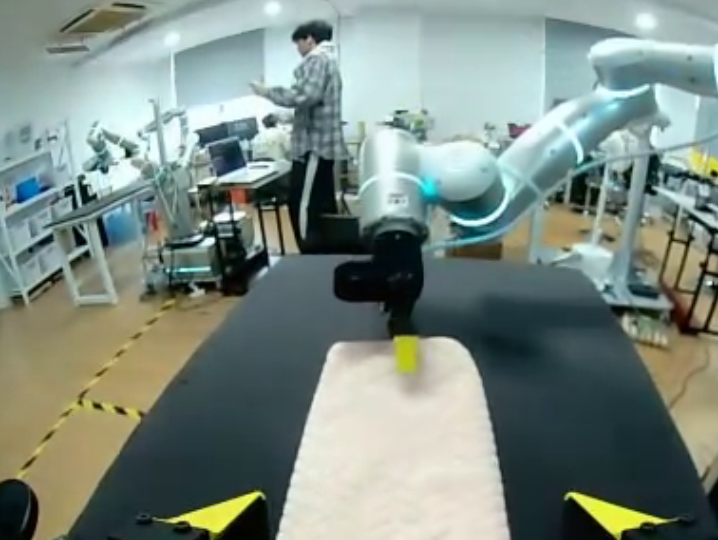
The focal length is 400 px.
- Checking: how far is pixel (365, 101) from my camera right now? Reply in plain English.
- Roughly 4.26 m from the viewpoint.
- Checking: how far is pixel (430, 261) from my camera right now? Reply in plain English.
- Roughly 0.83 m from the viewpoint.
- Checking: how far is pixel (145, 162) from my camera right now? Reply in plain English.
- Roughly 2.22 m from the viewpoint.
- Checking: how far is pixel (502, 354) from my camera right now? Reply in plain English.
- Roughly 0.51 m from the viewpoint.
